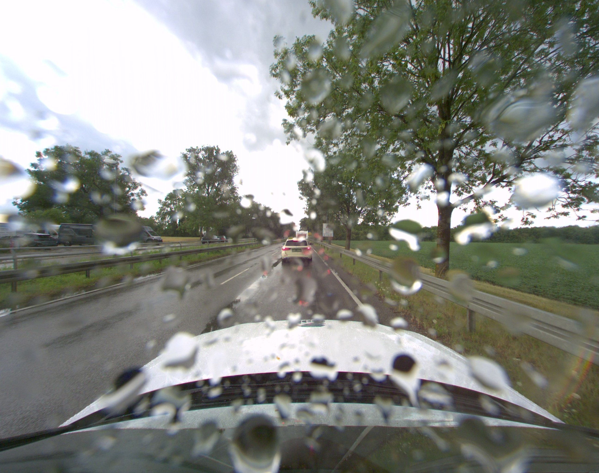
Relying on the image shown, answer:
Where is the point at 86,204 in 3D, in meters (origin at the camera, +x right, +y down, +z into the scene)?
(-21.46, -3.03, 22.11)

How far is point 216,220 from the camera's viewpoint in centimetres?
5606

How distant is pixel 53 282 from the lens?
23.8ft

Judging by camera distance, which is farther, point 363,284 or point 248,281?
point 248,281

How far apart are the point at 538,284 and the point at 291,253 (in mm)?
13395

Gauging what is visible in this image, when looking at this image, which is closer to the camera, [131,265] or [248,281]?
[248,281]

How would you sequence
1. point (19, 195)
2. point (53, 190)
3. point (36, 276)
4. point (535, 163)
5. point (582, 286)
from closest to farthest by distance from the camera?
point (36, 276) < point (535, 163) < point (582, 286) < point (19, 195) < point (53, 190)

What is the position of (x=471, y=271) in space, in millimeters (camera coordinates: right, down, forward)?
(12475, 2656, 16693)

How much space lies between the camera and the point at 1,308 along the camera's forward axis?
16.6 ft

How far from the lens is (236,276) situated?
28.5ft

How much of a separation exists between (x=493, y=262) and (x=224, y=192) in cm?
5934

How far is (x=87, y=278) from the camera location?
26.0 ft

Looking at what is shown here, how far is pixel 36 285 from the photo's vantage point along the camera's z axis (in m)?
6.98

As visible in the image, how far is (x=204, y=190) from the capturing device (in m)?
57.7

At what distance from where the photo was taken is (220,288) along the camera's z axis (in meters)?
6.71

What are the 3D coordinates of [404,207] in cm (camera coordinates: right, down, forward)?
(668, -181, 1479)

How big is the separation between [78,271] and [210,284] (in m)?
4.29

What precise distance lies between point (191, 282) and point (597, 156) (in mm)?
13938

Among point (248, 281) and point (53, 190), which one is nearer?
point (248, 281)

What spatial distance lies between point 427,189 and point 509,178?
3808mm

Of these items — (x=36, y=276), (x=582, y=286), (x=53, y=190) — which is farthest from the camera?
(x=53, y=190)

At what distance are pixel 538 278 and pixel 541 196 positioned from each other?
7603 mm

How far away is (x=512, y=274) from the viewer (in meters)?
14.8
